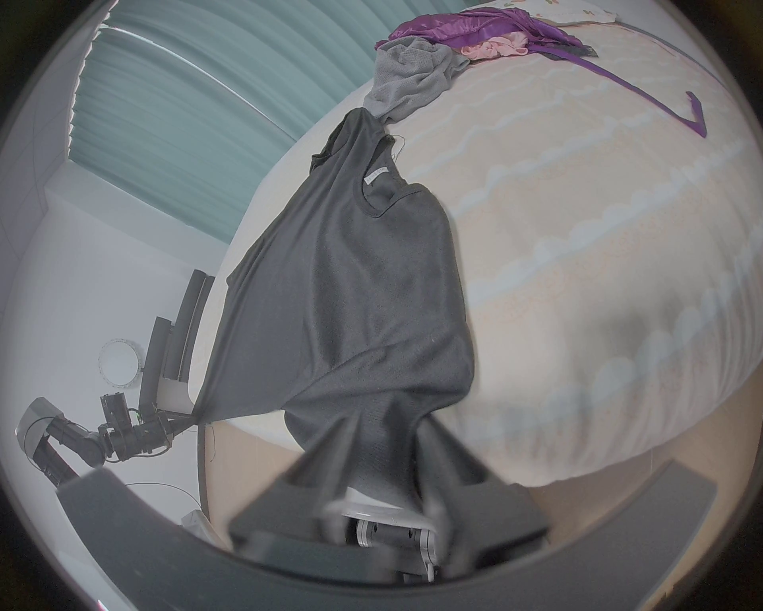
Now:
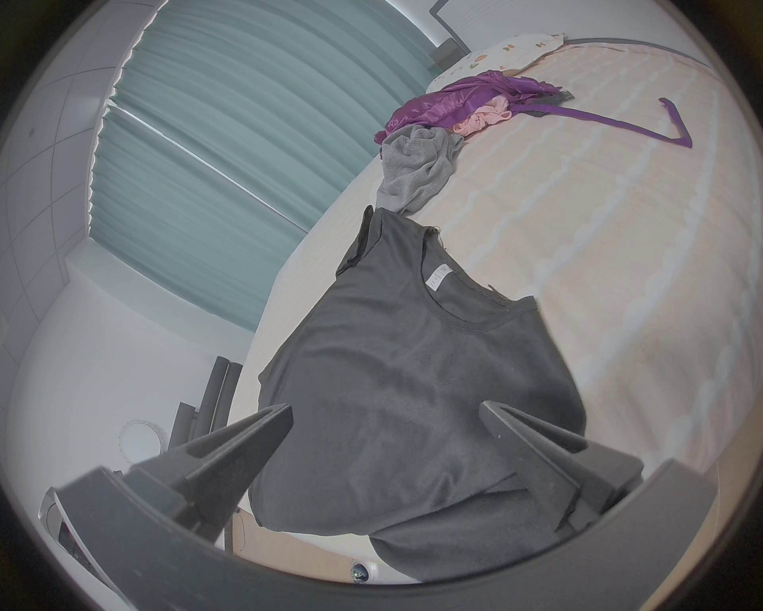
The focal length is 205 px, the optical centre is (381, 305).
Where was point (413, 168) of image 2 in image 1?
[403, 76]
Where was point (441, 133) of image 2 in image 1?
[444, 50]
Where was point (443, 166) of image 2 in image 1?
[437, 80]
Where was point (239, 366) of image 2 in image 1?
[213, 278]
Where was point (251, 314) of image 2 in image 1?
[230, 226]
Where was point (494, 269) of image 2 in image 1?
[450, 171]
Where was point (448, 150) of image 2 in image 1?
[449, 68]
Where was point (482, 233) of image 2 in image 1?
[451, 141]
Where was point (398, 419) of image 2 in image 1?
[328, 301]
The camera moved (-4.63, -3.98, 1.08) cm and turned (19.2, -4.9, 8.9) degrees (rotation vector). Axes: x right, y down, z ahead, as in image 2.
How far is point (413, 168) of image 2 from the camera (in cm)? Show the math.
Same point in image 1: (403, 76)
Lens distortion: too large to triangulate
Estimated depth ≈ 32.3 cm
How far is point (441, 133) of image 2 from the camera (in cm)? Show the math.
Same point in image 1: (444, 50)
Lens distortion: too large to triangulate
Estimated depth ≈ 31.6 cm
